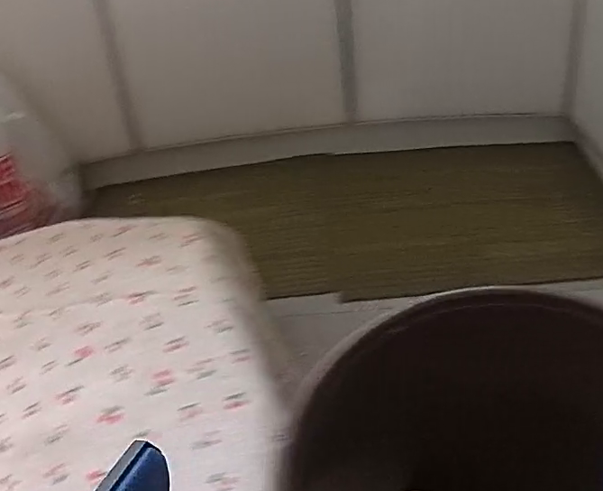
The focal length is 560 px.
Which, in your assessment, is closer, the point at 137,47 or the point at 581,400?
the point at 581,400

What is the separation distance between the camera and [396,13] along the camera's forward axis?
33.26 inches

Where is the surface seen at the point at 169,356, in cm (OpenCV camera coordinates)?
(-9.1, 7.3, 36.9)

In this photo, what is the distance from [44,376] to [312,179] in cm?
70.3

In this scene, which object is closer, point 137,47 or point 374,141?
point 137,47

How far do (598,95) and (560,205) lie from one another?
200 mm

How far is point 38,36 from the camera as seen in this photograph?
864mm

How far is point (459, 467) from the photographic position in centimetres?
41.8

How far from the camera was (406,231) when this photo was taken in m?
0.852

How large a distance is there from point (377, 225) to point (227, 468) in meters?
0.618

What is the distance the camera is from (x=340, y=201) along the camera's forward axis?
939 millimetres

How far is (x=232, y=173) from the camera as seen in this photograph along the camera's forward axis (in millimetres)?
1057

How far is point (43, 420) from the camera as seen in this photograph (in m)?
0.338

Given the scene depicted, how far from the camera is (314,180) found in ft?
3.280

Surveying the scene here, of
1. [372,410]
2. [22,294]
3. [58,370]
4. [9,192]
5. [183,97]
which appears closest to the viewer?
[372,410]

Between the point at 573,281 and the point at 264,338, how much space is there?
1.636 ft

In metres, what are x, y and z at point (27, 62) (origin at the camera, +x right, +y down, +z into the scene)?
(-0.511, -0.337, 0.894)

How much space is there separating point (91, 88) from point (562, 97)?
2.807ft

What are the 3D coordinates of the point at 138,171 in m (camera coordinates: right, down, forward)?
(-0.323, -0.146, 1.056)

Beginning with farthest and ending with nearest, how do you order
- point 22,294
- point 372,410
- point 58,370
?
point 22,294
point 58,370
point 372,410

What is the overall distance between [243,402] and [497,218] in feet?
2.087

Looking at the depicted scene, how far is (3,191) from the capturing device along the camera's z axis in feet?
2.755

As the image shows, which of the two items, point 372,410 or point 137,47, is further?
point 137,47
